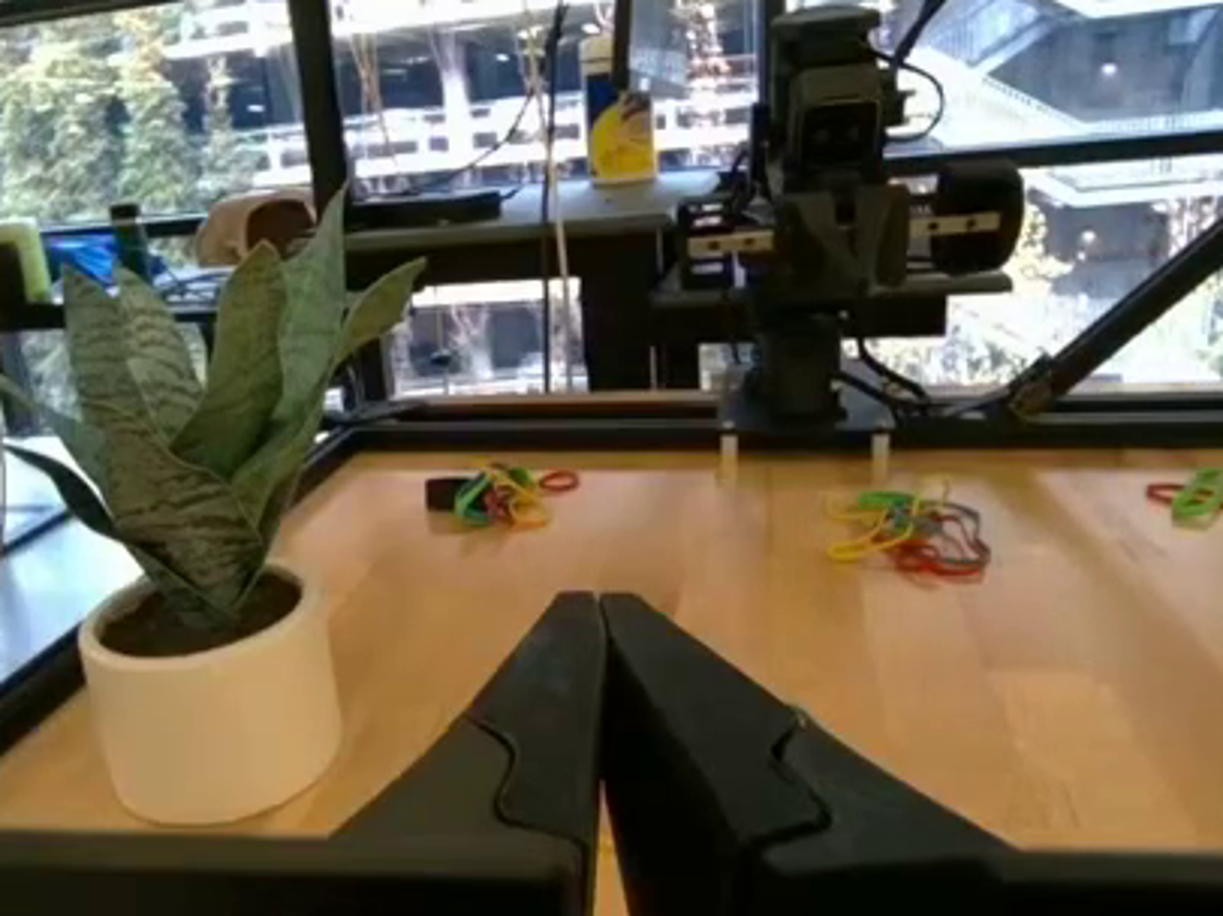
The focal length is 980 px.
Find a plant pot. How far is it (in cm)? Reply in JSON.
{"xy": [215, 721], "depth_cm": 37.3}
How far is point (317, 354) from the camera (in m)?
0.398
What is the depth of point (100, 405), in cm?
38.9
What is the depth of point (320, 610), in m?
0.416
